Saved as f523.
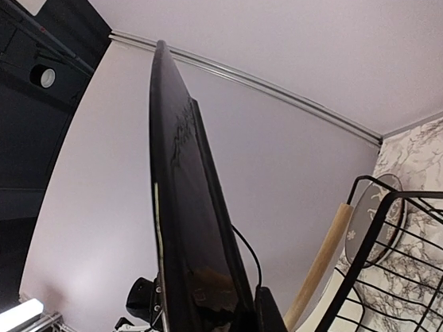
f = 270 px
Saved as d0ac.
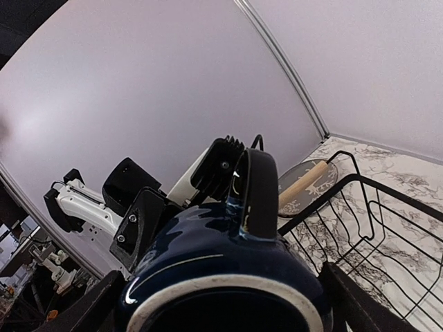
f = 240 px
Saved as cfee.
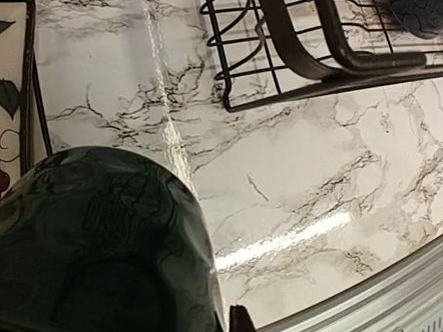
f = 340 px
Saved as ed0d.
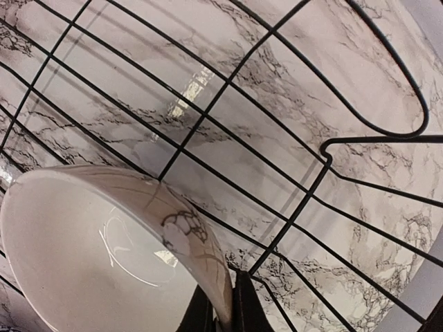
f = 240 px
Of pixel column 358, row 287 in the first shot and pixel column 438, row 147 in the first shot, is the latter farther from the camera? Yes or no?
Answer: No
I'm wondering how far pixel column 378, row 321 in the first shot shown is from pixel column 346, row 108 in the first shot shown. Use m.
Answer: 0.540
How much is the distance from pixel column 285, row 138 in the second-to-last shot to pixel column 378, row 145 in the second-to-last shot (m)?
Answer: 0.102
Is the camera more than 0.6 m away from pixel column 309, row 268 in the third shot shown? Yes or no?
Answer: No
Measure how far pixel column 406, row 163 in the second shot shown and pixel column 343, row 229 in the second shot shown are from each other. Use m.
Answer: 0.232
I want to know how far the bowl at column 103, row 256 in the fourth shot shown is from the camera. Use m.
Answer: 0.123
